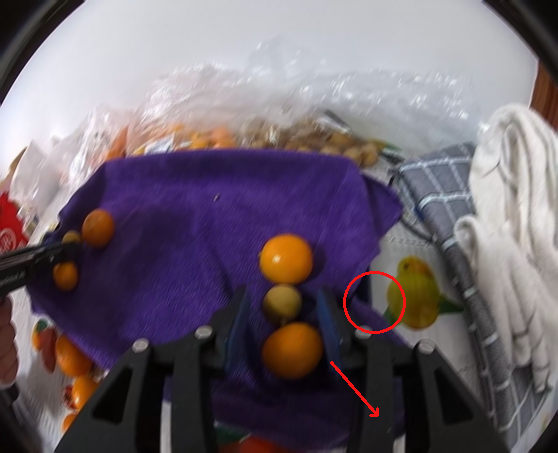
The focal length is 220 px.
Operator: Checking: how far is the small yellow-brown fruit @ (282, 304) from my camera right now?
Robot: Approximately 4.6 inches
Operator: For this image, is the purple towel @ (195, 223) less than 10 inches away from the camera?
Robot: Yes
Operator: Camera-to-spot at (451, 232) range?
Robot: Approximately 5.3 inches
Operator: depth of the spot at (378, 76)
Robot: Approximately 5.5 inches
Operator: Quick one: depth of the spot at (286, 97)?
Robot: Approximately 8.0 inches
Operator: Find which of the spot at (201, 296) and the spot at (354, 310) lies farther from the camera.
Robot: The spot at (201, 296)
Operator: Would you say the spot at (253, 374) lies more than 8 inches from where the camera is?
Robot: No
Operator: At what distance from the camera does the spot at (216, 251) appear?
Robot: Approximately 6.4 inches
